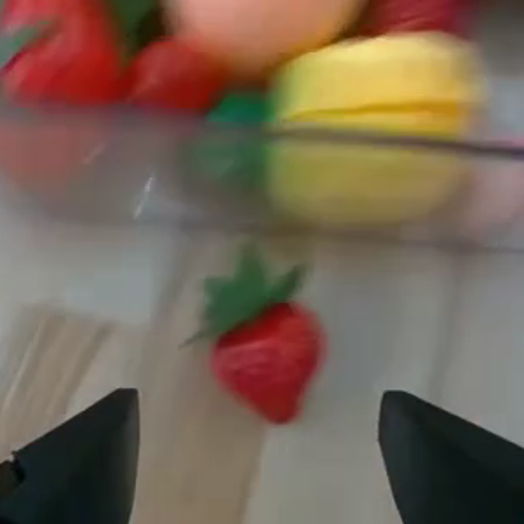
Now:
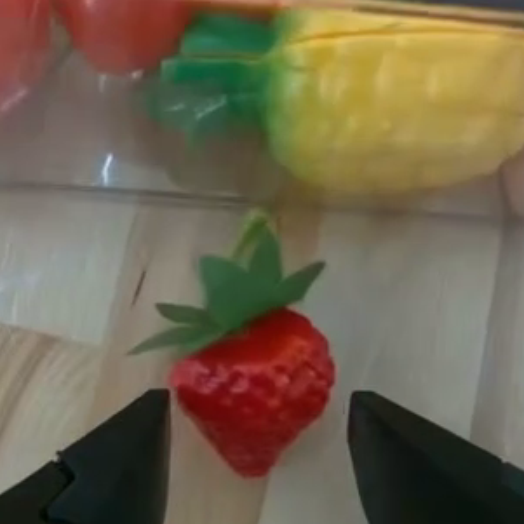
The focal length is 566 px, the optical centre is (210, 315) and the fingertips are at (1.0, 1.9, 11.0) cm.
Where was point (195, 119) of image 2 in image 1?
[218, 173]
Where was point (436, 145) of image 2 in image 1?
[384, 194]
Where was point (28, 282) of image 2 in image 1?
[95, 284]
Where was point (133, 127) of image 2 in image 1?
[175, 177]
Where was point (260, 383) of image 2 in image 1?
[268, 352]
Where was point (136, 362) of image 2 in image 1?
[174, 342]
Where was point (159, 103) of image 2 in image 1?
[193, 162]
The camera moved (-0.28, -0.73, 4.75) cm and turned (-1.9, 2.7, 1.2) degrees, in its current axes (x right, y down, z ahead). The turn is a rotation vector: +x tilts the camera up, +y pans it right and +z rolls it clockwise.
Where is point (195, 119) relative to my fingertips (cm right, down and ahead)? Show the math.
In image 1: (218, 173)
Lens distortion: small
With the camera's turn undone = (218, 173) rotated by (1.9, -2.7, -1.2) degrees = (188, 153)
Disparity in y = 153 - 119 = 34 px
Pixels from centre = 153 - 315 = -162 px
Depth = (focal length × move down - pixels from centre × move ahead) / disparity = (566 × (-0.73) - (-162) × 4.75) / 34 = (-413.18 - (-769.5)) / 34 = 356.32 / 34 = 10.5 cm
Right of the camera = (x - centre x) × depth / focal length = (195 - 210) × 10.5 / 566 = -0.3 cm
Down from the camera = (y - centre y) × depth / focal length = (119 - 315) × 10.5 / 566 = -3.6 cm
Offset = (right, down, depth) - fingertips = (-0.3, -3.6, 10.5) - (1.0, 1.9, 11.0) = (-1.3, -5.5, -0.5) cm
Between the fingers? no
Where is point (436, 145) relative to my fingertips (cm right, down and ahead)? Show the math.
In image 1: (384, 194)
Lens distortion: small
With the camera's turn undone = (384, 194) rotated by (1.9, -2.7, -1.2) degrees = (354, 173)
Disparity in x = 354 - 436 = -82 px
Pixels from centre = 354 - 210 = 144 px
Depth = (focal length × move right - pixels from centre × move ahead) / disparity = (566 × (-0.28) - 144 × 4.75) / (-82) = (-158.48 - 684) / (-82) = -842.48 / (-82) = 10.3 cm
Right of the camera = (x - centre x) × depth / focal length = (436 - 210) × 10.3 / 566 = 4.1 cm
Down from the camera = (y - centre y) × depth / focal length = (145 - 315) × 10.3 / 566 = -3.1 cm
Offset = (right, down, depth) - fingertips = (4.1, -3.1, 10.3) - (1.0, 1.9, 11.0) = (3.1, -5.0, -0.7) cm
Between the fingers? no
